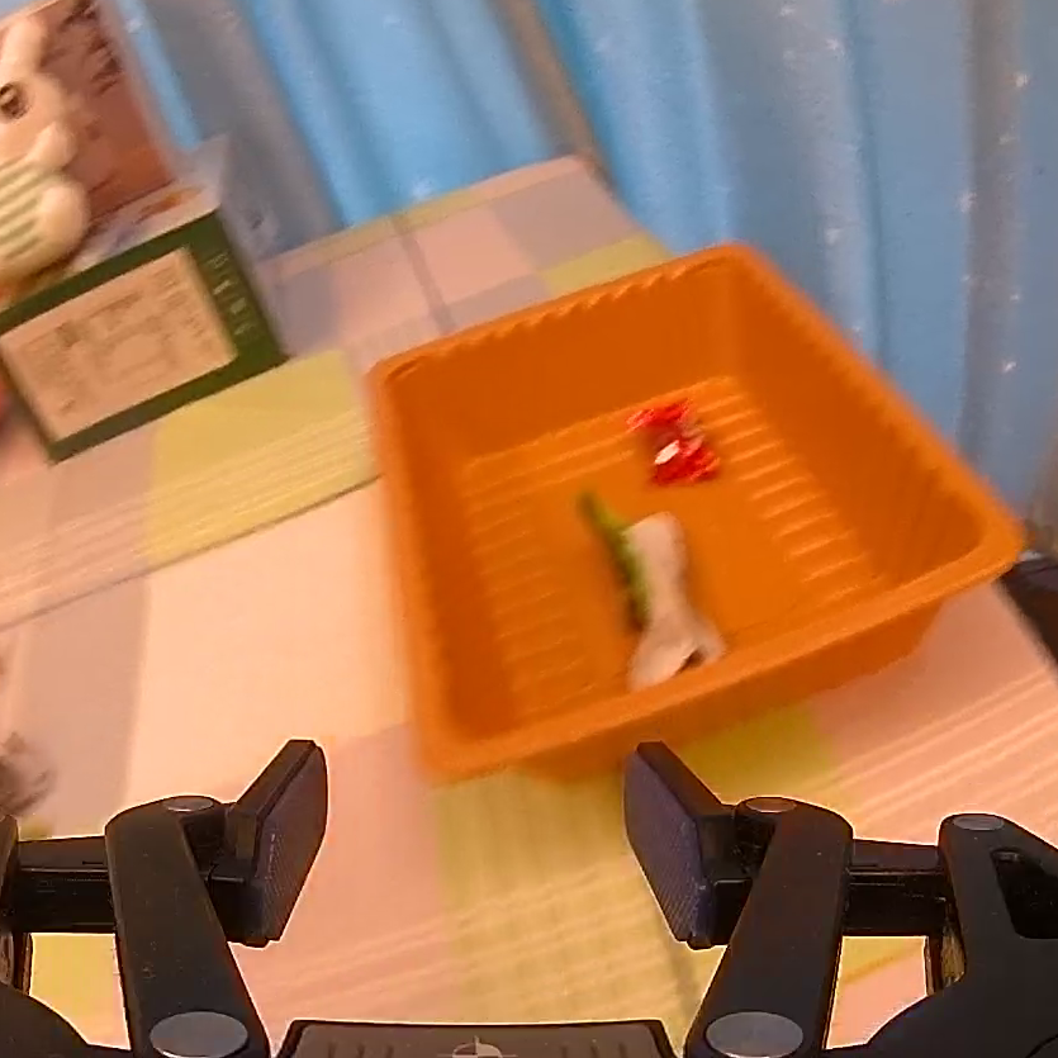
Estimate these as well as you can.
Picture-wise, is the green box at pixel (157, 325) up or down from the orange tray at pixel (840, 525)? Answer in JSON.
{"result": "up"}

camera-relative depth of the orange tray at pixel (840, 525) versus the green box at pixel (157, 325): farther or closer? Answer in JSON.
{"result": "closer"}

The red candy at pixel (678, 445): which way does the green box at pixel (157, 325) have to move to get there, right or left? Answer in JSON.
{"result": "right"}

